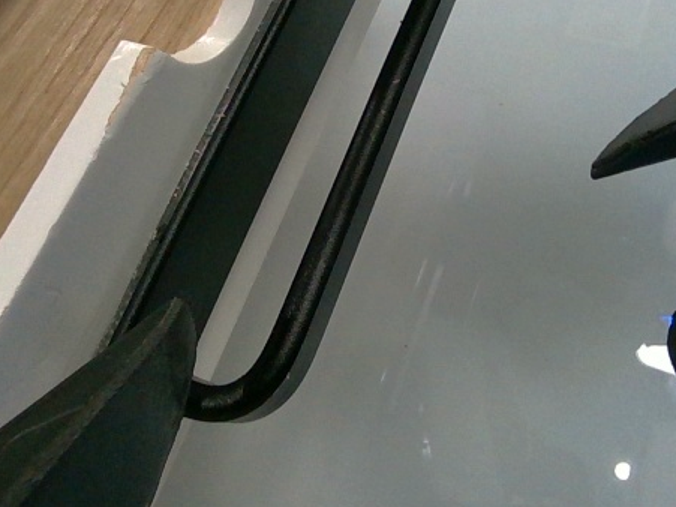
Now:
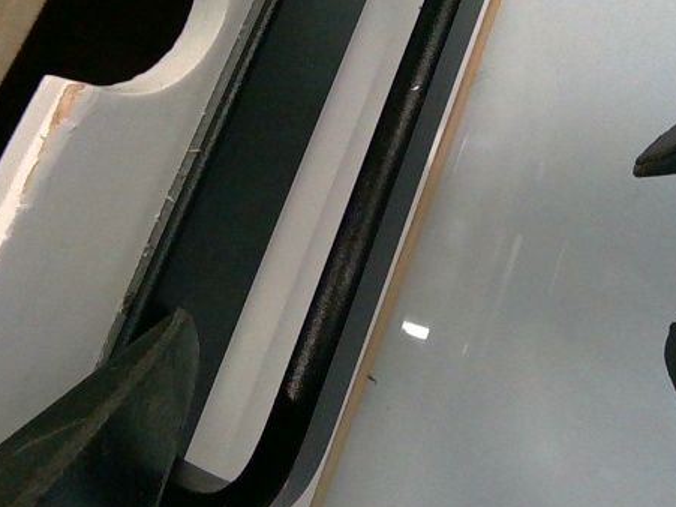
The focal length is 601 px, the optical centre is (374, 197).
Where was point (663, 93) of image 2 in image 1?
hidden
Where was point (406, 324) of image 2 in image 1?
hidden
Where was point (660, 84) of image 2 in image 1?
hidden
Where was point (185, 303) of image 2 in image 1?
on the gripper
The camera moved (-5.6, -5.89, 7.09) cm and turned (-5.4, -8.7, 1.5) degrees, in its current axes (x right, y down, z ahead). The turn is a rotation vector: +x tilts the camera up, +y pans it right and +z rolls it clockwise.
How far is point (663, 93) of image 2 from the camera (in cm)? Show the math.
Match in image 1: hidden, so can't triangulate
Depth by eye ≈ 25.6 cm
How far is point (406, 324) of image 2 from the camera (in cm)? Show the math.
Match in image 1: hidden, so can't triangulate
Depth by eye ≈ 25.6 cm
